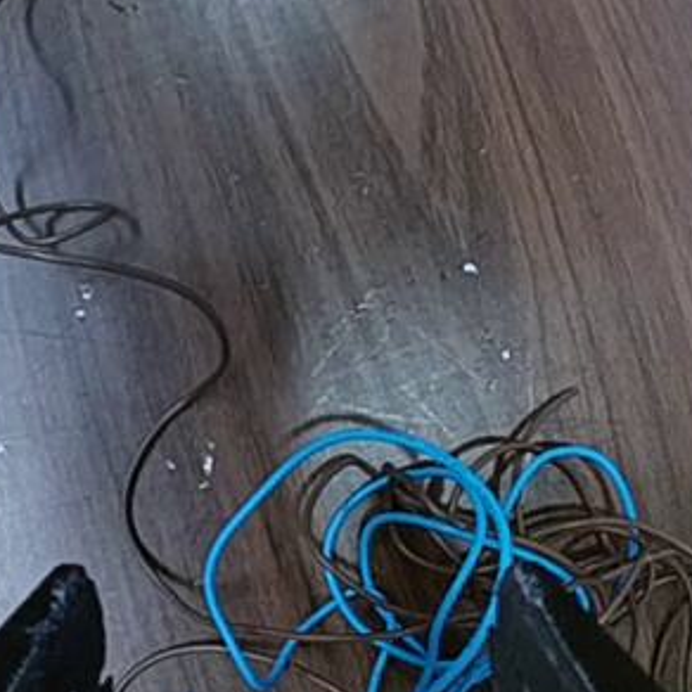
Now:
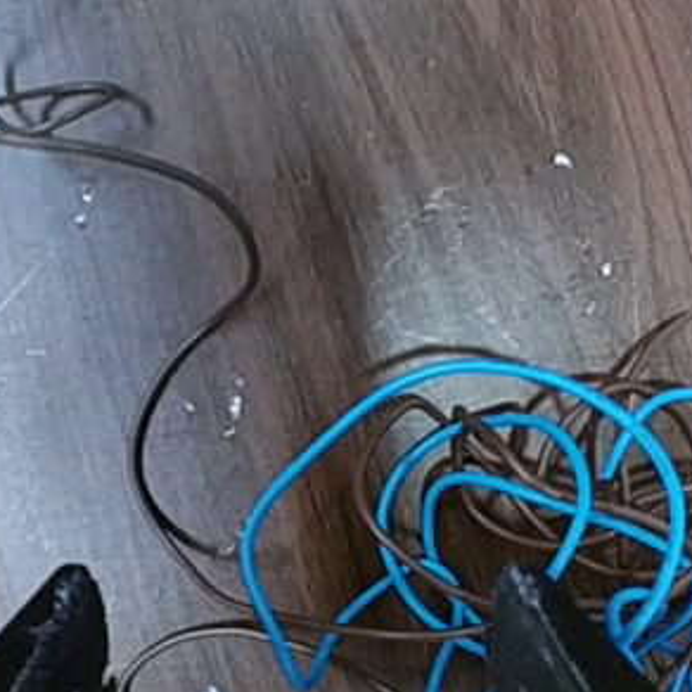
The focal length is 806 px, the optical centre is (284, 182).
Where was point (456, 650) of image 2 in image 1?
[390, 659]
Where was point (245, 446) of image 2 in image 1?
[216, 497]
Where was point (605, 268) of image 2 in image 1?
[505, 353]
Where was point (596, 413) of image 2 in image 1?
[498, 468]
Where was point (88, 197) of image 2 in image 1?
[87, 296]
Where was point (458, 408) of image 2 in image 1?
[387, 465]
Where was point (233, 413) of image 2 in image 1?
[206, 470]
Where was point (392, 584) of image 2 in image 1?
[337, 606]
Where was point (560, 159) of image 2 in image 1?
[468, 267]
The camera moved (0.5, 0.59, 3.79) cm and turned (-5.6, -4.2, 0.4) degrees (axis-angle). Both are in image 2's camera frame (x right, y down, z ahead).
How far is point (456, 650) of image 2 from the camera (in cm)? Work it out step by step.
Match in image 1: (390, 659)
Lens distortion: too large to triangulate
Depth by eye ≈ 13.0 cm
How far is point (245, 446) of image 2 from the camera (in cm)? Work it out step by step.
Match in image 1: (216, 497)
Lens distortion: too large to triangulate
Depth by eye ≈ 14.1 cm
